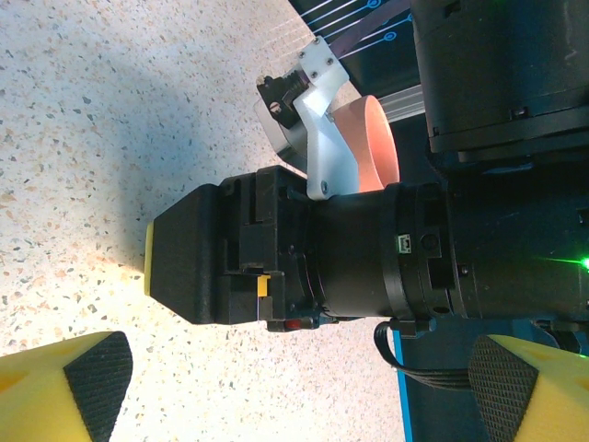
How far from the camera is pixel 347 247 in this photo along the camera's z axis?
144 mm

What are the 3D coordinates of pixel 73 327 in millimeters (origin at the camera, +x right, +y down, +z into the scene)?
(-100, 48, 160)

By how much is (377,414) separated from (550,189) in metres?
0.430

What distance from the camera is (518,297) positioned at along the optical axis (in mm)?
117

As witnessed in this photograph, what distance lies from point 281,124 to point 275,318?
9.5 cm

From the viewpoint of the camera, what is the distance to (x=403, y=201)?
140 mm

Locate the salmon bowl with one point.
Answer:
(373, 147)

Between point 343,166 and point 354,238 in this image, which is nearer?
point 354,238

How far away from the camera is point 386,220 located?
13.7 cm

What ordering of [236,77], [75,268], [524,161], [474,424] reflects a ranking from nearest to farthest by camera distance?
[524,161] → [75,268] → [236,77] → [474,424]

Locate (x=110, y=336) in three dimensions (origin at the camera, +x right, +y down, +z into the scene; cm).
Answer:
(-4.4, 2.8, 8.5)

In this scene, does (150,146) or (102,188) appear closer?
(102,188)

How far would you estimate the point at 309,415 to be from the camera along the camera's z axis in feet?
1.038

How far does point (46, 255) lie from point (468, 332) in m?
0.600

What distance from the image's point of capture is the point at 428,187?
0.464ft

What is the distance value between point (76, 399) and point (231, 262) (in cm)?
8.3

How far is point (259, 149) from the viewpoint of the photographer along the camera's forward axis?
32.0cm

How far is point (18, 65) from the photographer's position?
0.522 feet
